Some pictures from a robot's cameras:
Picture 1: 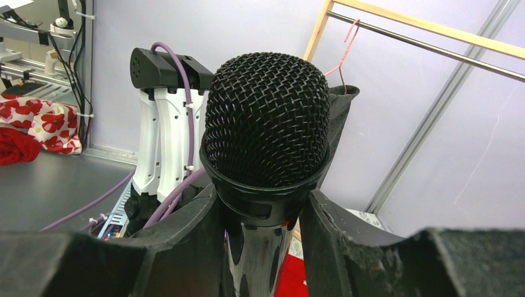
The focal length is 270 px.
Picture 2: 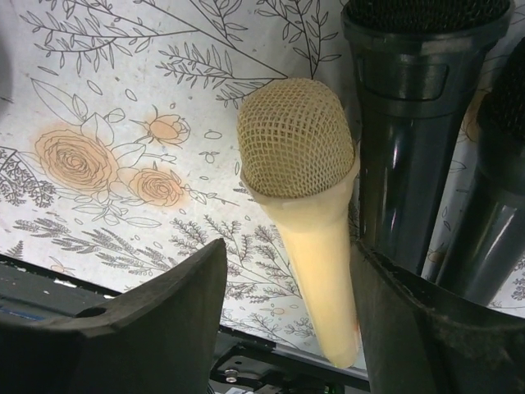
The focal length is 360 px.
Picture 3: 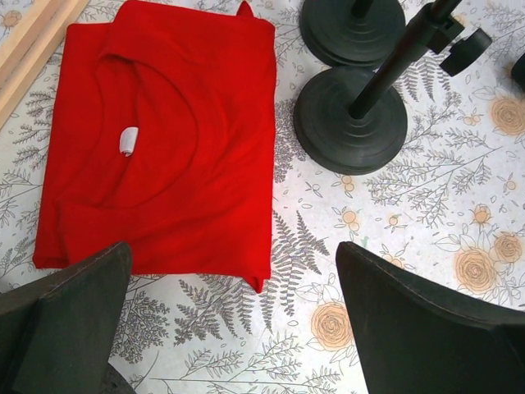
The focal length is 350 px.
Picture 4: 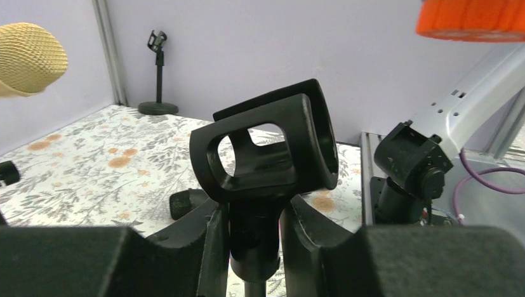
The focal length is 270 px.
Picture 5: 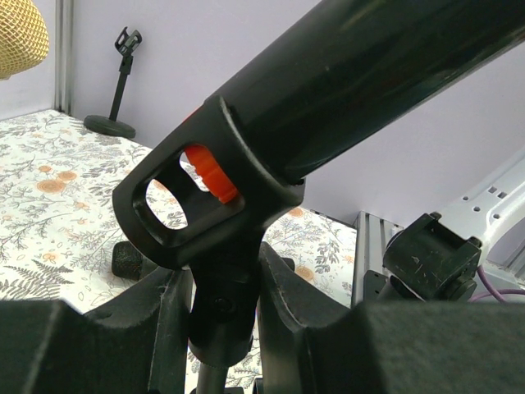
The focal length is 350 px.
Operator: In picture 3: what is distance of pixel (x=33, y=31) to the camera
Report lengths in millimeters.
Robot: approx. 300 millimeters
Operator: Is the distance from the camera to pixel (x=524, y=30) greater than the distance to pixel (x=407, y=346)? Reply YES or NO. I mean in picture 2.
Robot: YES
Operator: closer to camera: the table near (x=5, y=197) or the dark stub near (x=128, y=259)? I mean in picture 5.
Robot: the dark stub
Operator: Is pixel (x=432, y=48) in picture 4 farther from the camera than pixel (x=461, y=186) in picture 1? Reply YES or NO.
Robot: NO
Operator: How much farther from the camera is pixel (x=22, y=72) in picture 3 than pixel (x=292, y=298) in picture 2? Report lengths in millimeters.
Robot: 51 millimeters
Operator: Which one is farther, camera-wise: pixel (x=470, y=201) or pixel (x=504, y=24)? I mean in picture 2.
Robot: pixel (x=470, y=201)
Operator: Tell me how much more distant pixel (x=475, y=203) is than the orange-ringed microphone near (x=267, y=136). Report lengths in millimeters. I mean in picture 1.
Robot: approx. 591 millimeters
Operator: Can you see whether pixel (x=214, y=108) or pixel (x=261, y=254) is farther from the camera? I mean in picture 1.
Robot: pixel (x=261, y=254)
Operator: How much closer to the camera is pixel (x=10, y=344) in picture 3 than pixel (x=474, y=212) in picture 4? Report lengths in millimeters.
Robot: 389 millimeters
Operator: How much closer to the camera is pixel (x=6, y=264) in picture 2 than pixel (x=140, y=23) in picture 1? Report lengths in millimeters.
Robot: 408 millimeters
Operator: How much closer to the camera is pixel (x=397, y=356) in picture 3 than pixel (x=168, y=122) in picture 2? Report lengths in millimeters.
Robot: 73 millimeters
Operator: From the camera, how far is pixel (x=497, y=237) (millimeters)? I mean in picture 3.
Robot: approx. 348 millimeters
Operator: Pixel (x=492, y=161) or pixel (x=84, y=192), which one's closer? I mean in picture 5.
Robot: pixel (x=84, y=192)
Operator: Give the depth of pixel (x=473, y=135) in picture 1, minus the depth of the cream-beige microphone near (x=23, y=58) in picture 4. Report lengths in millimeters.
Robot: 547 millimeters
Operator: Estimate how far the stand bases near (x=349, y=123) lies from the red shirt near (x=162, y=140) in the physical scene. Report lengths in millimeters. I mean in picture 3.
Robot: approx. 172 millimeters
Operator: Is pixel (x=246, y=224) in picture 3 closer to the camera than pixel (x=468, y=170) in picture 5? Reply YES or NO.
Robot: YES
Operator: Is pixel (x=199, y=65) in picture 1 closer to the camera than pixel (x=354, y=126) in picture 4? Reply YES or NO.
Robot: YES
